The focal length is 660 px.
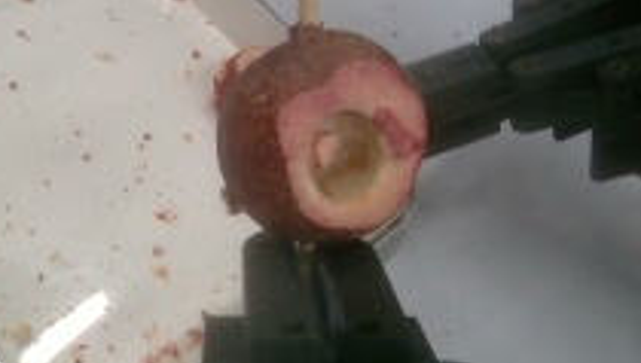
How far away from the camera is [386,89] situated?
78mm

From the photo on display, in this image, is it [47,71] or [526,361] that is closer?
[47,71]

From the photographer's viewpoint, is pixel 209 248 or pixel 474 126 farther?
pixel 474 126

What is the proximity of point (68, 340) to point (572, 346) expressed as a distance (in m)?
0.17

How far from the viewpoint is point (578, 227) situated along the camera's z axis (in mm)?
288

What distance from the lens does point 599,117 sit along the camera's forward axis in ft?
0.61

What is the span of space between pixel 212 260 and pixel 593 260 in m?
0.17

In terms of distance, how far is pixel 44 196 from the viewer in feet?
0.54

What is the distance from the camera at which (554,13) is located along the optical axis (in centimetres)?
21.6

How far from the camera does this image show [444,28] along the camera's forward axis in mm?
344

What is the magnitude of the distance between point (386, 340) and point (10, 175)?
0.405ft

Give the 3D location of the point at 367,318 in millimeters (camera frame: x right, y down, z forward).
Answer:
(6, 17, 81)

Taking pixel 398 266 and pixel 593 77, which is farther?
pixel 398 266

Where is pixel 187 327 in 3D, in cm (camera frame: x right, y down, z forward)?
(-3.4, 3.7, 16.1)

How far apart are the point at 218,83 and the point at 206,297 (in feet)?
0.24

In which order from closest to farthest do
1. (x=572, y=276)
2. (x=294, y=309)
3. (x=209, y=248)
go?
(x=294, y=309) → (x=209, y=248) → (x=572, y=276)

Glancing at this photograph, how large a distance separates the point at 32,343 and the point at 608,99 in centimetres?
15.4

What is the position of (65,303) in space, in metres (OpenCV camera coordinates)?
(-0.060, 0.029, 0.149)

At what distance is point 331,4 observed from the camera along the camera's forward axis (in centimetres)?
30.5

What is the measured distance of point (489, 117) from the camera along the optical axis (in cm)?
20.2

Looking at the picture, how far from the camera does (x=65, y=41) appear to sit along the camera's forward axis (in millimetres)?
203

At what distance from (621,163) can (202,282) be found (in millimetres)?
132

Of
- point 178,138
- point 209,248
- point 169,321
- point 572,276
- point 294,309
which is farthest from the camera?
point 572,276
